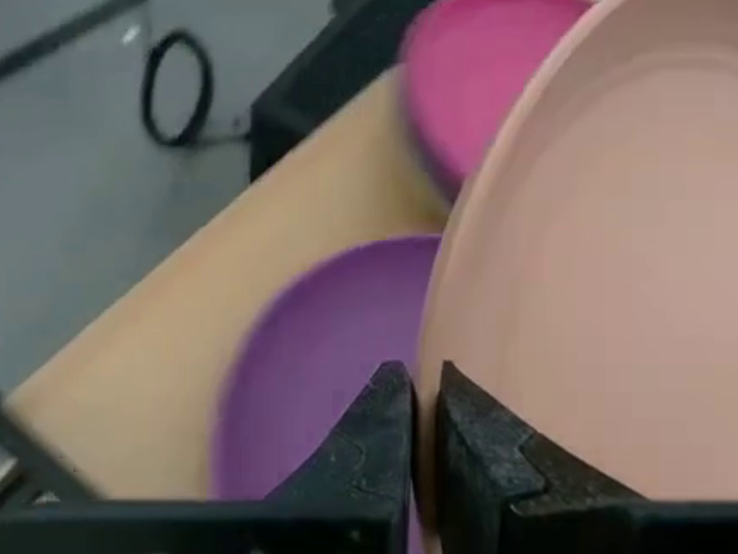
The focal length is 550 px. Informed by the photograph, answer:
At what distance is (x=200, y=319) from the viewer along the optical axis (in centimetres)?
25.0

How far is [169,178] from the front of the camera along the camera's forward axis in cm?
147.0

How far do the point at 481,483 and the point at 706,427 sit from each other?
115mm

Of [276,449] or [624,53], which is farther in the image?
[276,449]

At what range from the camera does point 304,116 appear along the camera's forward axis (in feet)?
3.438

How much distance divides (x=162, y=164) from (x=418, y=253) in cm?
137.4

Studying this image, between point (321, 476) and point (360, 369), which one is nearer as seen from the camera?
point (321, 476)

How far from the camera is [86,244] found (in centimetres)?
134.0

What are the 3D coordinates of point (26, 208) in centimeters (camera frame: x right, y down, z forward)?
(-84.6, -16.8, 134.9)

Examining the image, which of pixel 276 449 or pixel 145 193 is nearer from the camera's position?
pixel 276 449

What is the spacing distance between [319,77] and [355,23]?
0.201 meters

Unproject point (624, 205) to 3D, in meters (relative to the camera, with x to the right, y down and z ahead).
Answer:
(0.062, -0.017, 0.135)

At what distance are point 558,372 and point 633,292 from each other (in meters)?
0.029

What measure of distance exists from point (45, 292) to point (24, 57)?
73.4cm

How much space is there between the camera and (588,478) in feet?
0.198

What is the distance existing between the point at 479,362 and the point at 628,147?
6.5 centimetres

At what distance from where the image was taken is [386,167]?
0.313 metres

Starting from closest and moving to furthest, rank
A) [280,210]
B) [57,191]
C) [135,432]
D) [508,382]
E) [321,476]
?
[321,476] < [508,382] < [135,432] < [280,210] < [57,191]

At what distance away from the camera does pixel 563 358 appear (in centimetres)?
13.0

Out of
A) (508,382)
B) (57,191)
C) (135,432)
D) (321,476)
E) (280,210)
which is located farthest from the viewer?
(57,191)

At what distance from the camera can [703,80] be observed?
0.141 meters

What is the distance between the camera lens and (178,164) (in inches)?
58.82

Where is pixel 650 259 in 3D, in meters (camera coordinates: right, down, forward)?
(0.071, -0.004, 0.139)
